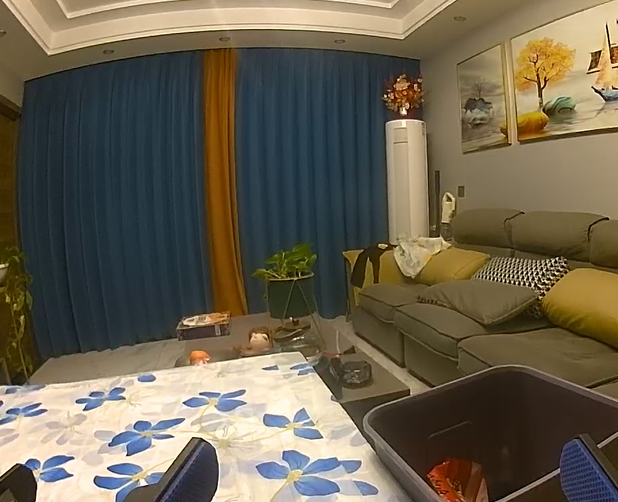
Quick one: depth of the grey sofa at [570, 360]? No need to be exact.
=> 1.2 m
Does the camera see the dark grey bin at [526, 461] at a greater distance than point [489, 322]?
=> no
Does the camera see point [63, 234] from a shorter distance than point [611, 315]?
=> no
